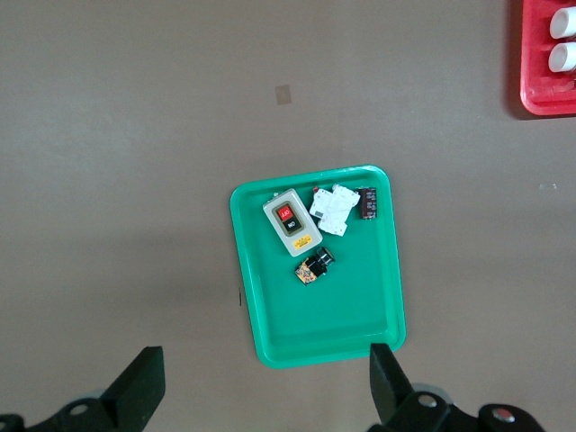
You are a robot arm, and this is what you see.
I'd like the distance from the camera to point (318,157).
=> 22.6 inches
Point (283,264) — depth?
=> 23.9 inches
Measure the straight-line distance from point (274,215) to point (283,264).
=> 4.2 inches
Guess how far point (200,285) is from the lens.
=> 24.2 inches
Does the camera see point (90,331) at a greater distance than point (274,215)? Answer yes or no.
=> Yes
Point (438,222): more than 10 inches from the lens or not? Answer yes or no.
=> Yes
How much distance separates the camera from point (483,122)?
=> 22.2 inches
